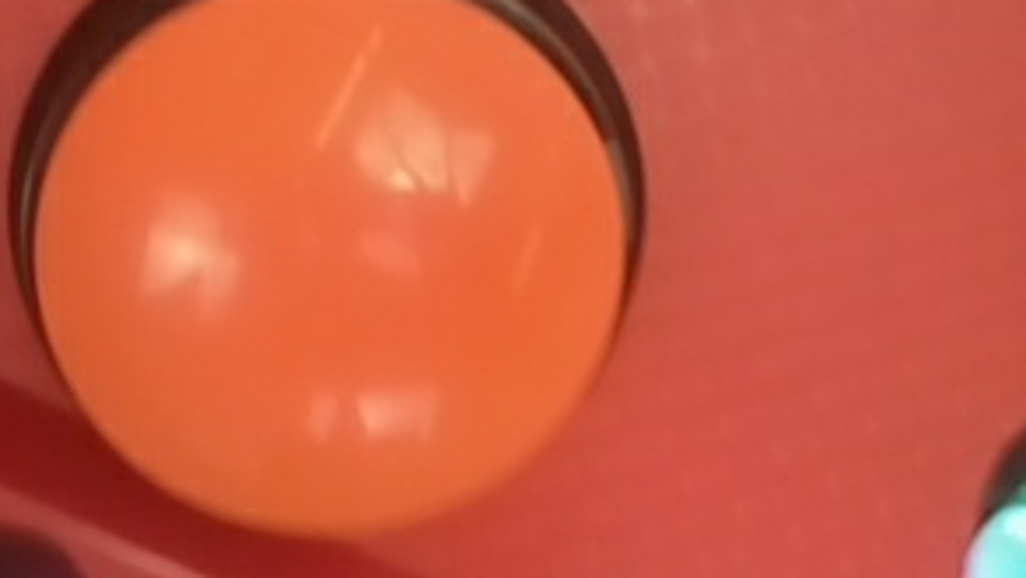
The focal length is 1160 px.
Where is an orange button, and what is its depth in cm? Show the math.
Pixel: (334, 225)
Edges: (33, 253), (621, 253)
Span in the image = 621 - 33 = 588 px
True span ≈ 6.8 cm
Distance = focal length × true span / span in the image = 1160 × 6.8 / 588 = 13.4 cm
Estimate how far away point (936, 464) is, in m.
0.200
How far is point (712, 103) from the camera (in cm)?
17.8
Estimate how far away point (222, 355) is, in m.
0.133
